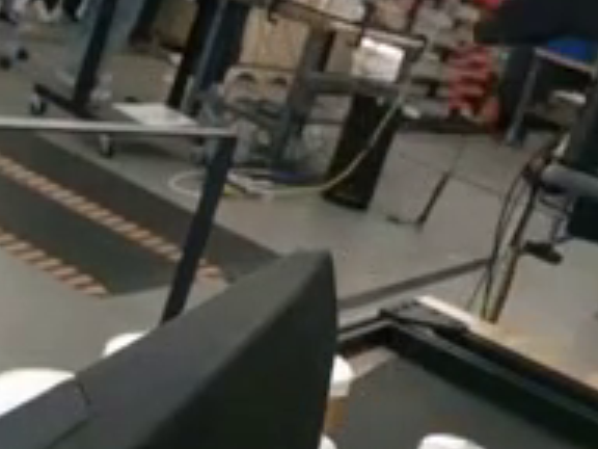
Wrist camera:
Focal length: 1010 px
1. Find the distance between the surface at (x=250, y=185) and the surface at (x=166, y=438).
around 3.413 m
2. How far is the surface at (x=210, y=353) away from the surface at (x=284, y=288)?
around 0.015 m
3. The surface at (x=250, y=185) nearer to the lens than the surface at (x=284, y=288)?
no
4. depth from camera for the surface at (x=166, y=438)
around 0.074 m
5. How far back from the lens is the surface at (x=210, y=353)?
around 0.083 m
